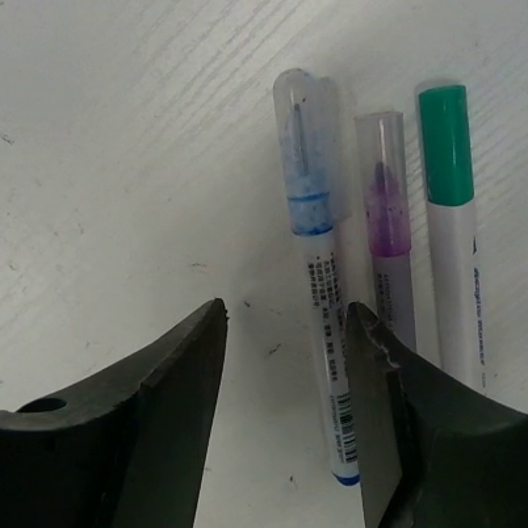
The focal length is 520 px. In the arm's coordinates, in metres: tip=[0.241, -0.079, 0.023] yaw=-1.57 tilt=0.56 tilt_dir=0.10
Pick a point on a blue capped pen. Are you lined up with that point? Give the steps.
Blue capped pen: at (317, 330)
Where the gripper would land: (289, 296)
Gap right in the picture ≈ 0.009 m
Gap up in the picture ≈ -0.007 m
Picture right, in the arm's axes = (cos(yaw), sin(yaw)) = (cos(-1.57), sin(-1.57)) = (0.001, -1.000)
Picture up, in the arm's axes = (-sin(yaw), cos(yaw)) = (1.000, 0.001)
Move = gap right · picture right + gap up · picture up = 0.009 · (0.001, -1.000) + (-0.007) · (1.000, 0.001) = (-0.007, -0.009) m
New position = tip + move = (0.241, -0.079) + (-0.007, -0.009) = (0.234, -0.088) m
Distance to move = √((-0.007)² + (-0.009)²) = 0.011 m
Lined up (within 0.02 m)? 0.011 < 0.02, so yes
